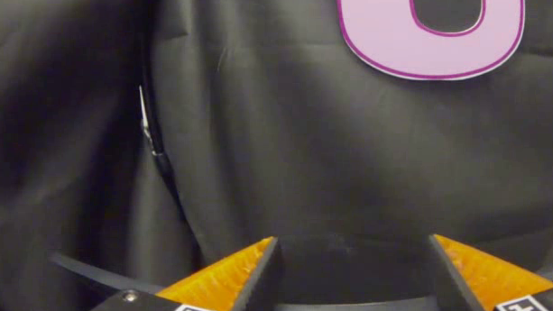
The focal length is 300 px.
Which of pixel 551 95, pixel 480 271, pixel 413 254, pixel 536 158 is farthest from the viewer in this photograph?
pixel 413 254

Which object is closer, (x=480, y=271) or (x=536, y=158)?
(x=480, y=271)

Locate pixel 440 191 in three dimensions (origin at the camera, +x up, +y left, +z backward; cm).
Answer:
(-6.8, -24.0, -39.0)

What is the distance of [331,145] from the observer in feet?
1.333

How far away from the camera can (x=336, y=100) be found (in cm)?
38.0

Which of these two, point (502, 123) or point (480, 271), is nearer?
point (480, 271)

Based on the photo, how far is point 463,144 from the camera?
1.163 feet

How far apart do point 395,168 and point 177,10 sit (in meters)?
0.391

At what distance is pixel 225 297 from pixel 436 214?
41.1 cm

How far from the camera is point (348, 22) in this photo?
1.093ft

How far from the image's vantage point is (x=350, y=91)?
37.0cm

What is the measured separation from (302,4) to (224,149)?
248 millimetres

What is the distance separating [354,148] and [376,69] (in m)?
0.128

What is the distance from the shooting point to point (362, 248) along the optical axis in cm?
46.5

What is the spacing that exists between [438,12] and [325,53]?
6.49 inches

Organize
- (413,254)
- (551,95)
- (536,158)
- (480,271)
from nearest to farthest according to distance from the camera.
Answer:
(480,271) < (551,95) < (536,158) < (413,254)

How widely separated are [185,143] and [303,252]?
28.8 cm

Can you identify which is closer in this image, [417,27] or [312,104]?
[417,27]

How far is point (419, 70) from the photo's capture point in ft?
1.083

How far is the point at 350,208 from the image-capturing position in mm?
439

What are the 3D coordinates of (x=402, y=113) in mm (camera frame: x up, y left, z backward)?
(64, -166, -362)

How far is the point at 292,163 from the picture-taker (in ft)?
1.410

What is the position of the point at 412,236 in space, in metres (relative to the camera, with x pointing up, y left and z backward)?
(-0.160, -0.213, -0.433)
